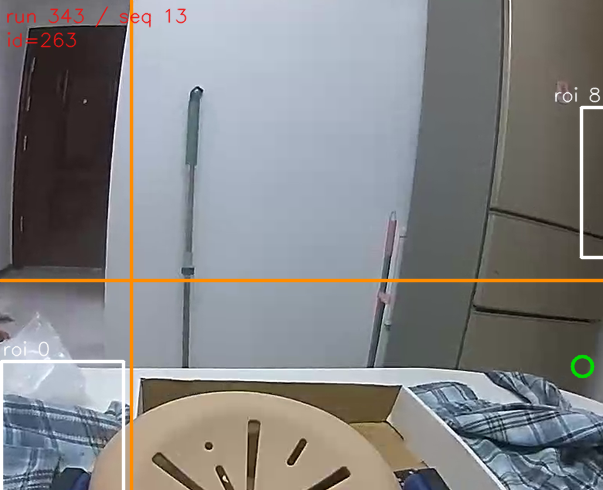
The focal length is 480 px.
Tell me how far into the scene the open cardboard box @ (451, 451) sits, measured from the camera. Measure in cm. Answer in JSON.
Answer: {"estimate_cm": 33}
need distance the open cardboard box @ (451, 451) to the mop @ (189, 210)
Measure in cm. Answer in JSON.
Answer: {"estimate_cm": 118}
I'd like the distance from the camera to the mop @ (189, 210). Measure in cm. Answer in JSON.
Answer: {"estimate_cm": 139}
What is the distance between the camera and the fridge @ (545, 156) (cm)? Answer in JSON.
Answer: {"estimate_cm": 110}
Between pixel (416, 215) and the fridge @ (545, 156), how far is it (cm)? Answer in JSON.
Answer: {"estimate_cm": 51}
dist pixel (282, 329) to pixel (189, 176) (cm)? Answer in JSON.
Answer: {"estimate_cm": 57}
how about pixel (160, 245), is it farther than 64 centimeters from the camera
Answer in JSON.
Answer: {"estimate": true}
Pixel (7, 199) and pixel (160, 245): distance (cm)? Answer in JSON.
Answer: {"estimate_cm": 287}
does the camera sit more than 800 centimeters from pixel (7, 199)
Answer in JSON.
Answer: {"estimate": false}
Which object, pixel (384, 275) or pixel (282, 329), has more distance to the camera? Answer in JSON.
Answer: {"estimate": "pixel (282, 329)"}
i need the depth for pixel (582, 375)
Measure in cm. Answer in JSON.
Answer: {"estimate_cm": 127}
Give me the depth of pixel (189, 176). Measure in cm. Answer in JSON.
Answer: {"estimate_cm": 138}
